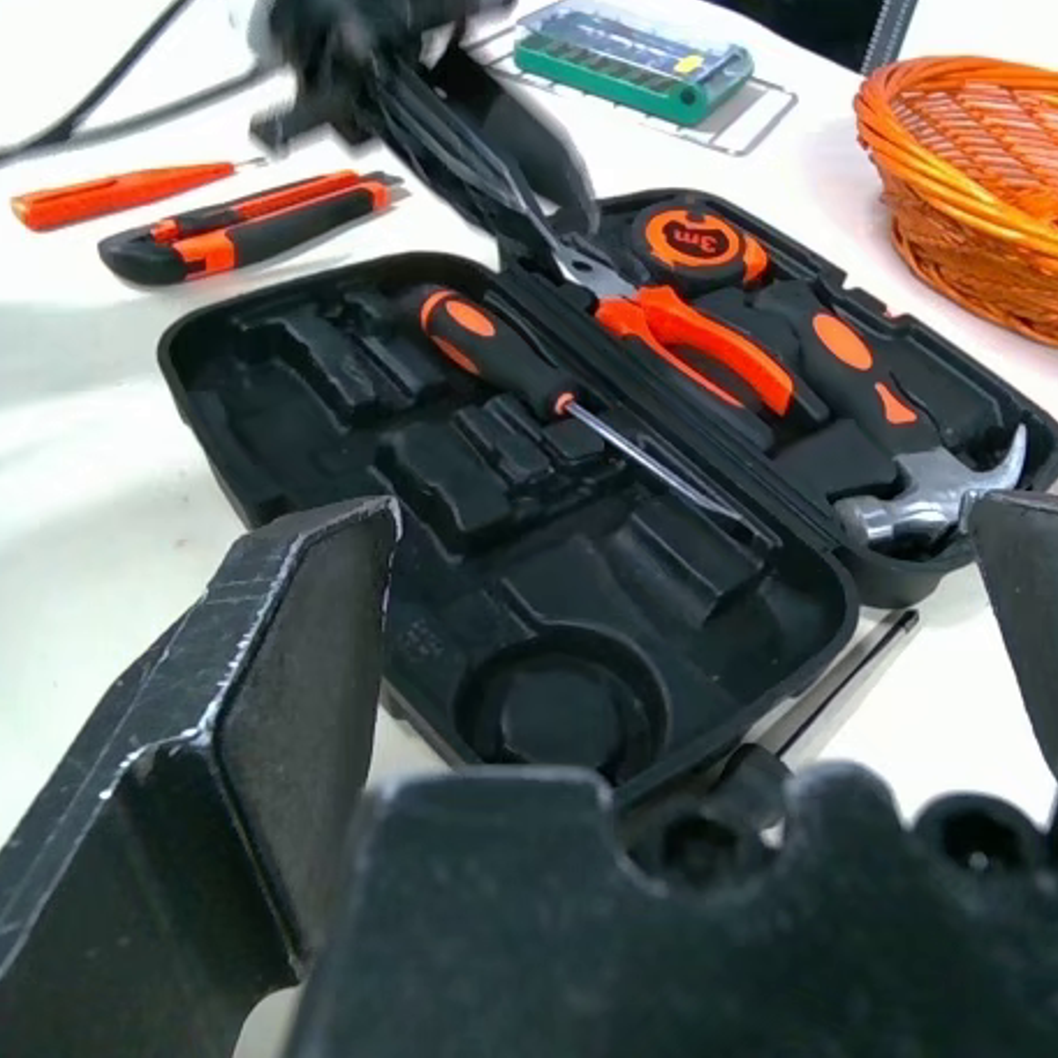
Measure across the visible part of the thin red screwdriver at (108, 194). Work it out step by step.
Physical size: about 10.5 cm
Edge pixels: (19, 217), (232, 163)
Size in pixels = sqrt((232 - 19)^2 + (217 - 163)^2) = 220 px
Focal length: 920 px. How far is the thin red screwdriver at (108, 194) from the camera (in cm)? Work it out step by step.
Depth = focal length * physical size / size in pixels = 920 * 10.5 / 220 = 43.9 cm
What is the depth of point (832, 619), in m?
0.291
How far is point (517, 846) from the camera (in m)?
0.046
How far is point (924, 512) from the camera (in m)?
0.321
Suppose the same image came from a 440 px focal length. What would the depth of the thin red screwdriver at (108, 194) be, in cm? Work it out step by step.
Depth = focal length * physical size / size in pixels = 440 * 10.5 / 220 = 21.0 cm
